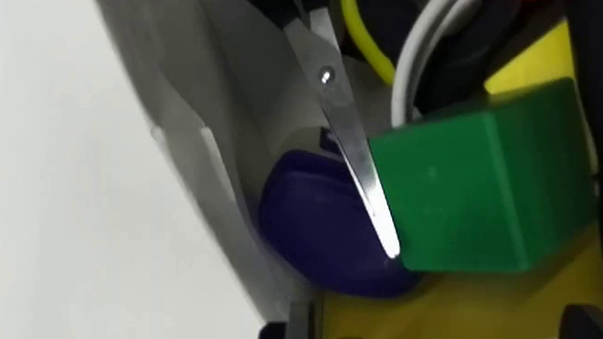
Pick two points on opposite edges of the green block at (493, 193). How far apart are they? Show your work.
Real size ≈ 5.1 cm
Opposite edges: (470, 107), (514, 272)
Apparent size = √((514 - 470)² + (272 - 107)²) = 171 px
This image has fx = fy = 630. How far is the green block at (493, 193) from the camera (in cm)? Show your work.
Distance from the camera = focal length × real size / apparent size = 630 × 5.1 / 171 = 18.8 cm
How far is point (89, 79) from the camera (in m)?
0.278
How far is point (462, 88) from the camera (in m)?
0.237
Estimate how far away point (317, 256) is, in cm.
23.5
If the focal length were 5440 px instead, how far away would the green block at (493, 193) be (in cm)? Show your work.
Distance from the camera = focal length × real size / apparent size = 5440 × 5.1 / 171 = 162.2 cm
